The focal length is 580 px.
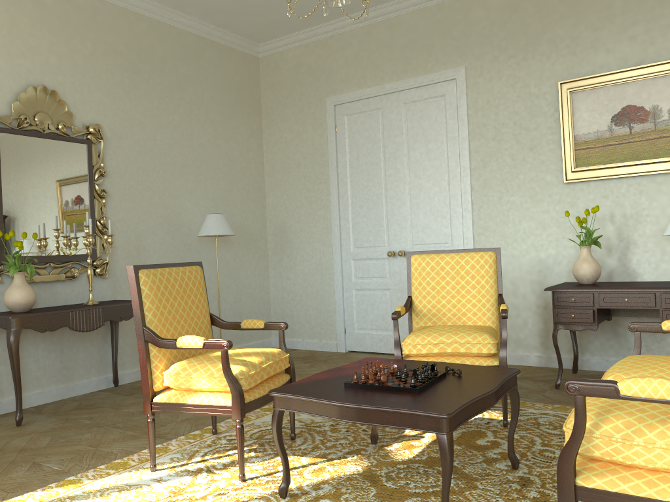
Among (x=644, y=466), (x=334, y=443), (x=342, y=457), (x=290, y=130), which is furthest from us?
(x=290, y=130)

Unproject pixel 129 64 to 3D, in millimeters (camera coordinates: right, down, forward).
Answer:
(-1935, -1757, 5457)

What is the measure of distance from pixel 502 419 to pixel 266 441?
1473mm

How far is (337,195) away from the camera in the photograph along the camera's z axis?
6.38 metres

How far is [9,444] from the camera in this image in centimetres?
363

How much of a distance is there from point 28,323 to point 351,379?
262cm

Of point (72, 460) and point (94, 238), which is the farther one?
point (94, 238)

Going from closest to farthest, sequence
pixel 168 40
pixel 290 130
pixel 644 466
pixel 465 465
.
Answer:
pixel 644 466 → pixel 465 465 → pixel 168 40 → pixel 290 130

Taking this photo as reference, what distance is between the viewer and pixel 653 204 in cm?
466

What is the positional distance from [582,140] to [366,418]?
3654 millimetres

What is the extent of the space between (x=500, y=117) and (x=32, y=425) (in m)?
4.57

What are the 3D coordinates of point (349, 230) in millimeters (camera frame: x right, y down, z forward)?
(153, -225, 6330)

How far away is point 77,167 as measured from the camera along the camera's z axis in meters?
4.93

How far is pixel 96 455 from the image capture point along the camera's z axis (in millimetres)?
3334

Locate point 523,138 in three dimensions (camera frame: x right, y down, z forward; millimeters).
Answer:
(1702, -1012, 5232)

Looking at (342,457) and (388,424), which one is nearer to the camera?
(388,424)

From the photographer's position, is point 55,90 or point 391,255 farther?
point 391,255

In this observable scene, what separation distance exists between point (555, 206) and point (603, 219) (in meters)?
0.41

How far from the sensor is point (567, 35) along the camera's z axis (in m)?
5.00

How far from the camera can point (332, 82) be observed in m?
6.40

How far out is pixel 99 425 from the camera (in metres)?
3.95

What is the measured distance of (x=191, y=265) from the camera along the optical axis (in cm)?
353

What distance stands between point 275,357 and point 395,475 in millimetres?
891
